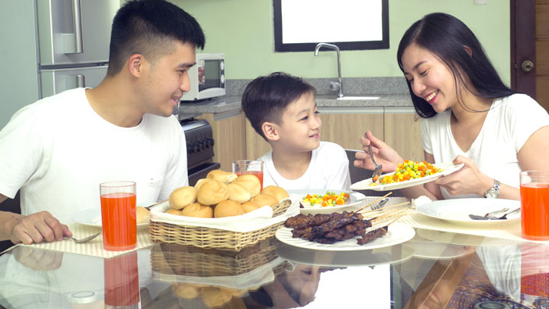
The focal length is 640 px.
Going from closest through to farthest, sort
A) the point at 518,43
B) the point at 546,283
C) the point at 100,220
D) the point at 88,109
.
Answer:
the point at 546,283 < the point at 100,220 < the point at 88,109 < the point at 518,43

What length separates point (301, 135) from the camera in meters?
2.26

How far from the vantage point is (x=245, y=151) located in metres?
4.22

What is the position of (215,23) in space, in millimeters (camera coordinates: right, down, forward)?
(-445, -997, 4829)

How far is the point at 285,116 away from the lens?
2315mm

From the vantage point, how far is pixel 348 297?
38.3 inches

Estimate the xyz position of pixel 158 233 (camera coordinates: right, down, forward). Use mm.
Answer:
(-236, 161, 1293)

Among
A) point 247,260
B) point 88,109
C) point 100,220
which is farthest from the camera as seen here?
point 88,109

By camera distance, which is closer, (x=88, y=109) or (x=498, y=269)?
(x=498, y=269)

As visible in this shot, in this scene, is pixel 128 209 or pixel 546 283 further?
pixel 128 209

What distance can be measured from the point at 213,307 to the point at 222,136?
2992 mm

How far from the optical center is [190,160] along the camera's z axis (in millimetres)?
3406

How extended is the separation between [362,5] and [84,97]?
3188mm

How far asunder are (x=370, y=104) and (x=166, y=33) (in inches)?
92.2

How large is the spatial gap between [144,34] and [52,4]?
1.15 m

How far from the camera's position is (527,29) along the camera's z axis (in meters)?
4.28

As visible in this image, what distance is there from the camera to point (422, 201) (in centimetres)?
160

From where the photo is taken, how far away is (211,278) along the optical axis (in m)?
1.09

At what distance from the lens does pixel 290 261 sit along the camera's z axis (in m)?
1.18

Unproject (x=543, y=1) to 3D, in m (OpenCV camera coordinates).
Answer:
(1.78, -1.02, 4.25)

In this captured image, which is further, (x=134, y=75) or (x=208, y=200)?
(x=134, y=75)

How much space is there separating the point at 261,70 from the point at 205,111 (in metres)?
1.07

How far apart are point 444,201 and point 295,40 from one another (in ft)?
11.0
